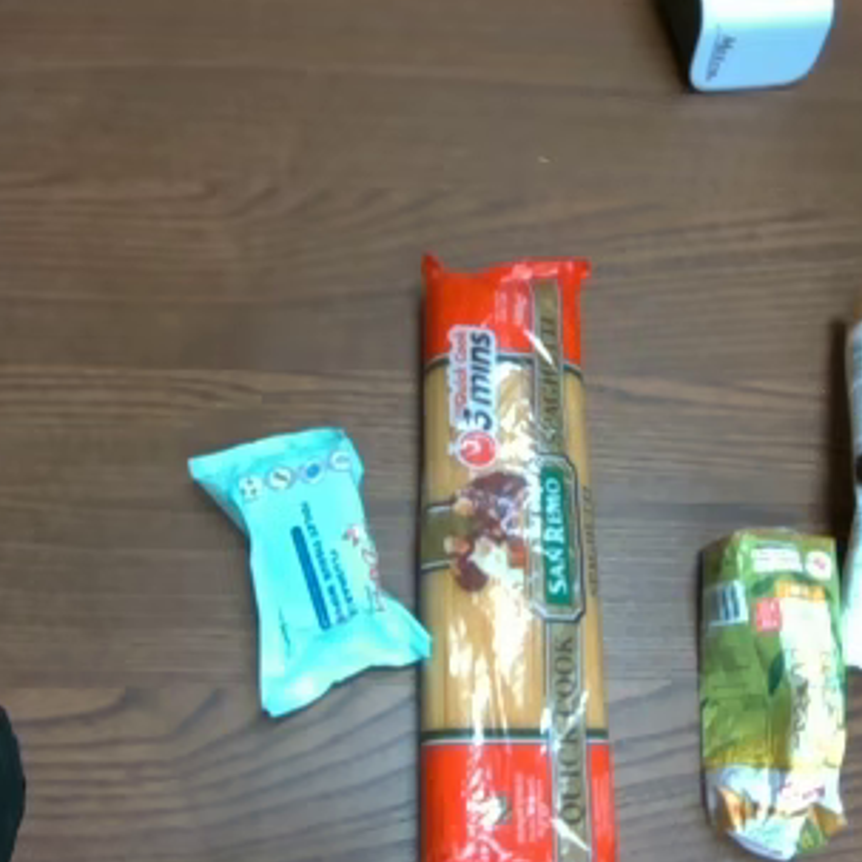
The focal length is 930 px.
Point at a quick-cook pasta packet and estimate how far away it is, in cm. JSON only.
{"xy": [519, 786], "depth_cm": 38.6}
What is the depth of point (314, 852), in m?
0.396
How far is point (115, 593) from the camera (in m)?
0.429
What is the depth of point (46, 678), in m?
0.411
